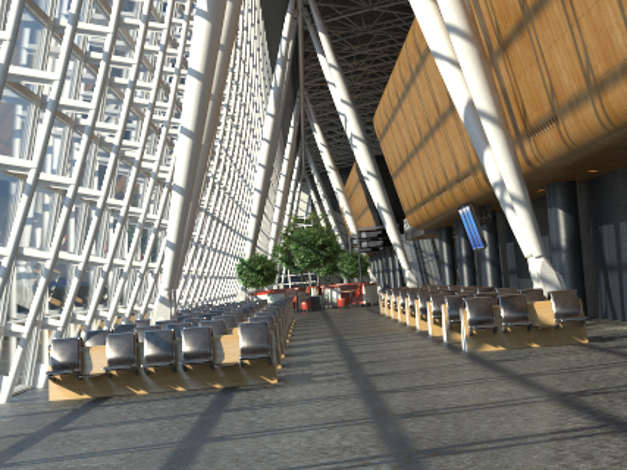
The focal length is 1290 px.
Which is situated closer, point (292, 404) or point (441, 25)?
point (292, 404)

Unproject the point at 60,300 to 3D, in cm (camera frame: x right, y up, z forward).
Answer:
(-453, -117, 2289)

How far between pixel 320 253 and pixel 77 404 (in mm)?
40882

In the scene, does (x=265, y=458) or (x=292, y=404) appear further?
(x=292, y=404)

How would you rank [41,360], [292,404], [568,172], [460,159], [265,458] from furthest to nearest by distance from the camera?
[460,159], [568,172], [41,360], [292,404], [265,458]

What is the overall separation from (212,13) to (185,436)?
1402 cm

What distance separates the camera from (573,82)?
20.3m

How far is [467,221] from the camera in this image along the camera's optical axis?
37969 millimetres

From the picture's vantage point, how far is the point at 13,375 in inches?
720

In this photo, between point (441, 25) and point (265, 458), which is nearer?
point (265, 458)

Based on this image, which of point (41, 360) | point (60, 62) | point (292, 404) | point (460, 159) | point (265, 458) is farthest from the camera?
point (460, 159)

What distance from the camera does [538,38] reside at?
849 inches

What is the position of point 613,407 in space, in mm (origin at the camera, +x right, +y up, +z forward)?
(2682, -1570, 12108)

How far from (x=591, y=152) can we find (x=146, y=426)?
36.2 feet

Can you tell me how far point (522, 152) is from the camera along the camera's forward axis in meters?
26.1

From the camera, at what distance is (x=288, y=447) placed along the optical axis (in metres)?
11.0

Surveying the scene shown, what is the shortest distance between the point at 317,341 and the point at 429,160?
42.3 feet

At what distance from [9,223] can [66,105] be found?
1.92 meters

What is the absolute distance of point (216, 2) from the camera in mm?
24820

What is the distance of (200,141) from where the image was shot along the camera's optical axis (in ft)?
83.4

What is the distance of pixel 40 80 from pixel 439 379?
246 inches

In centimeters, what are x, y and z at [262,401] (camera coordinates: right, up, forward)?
(-61, -198, 1538)

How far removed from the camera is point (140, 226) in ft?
86.9
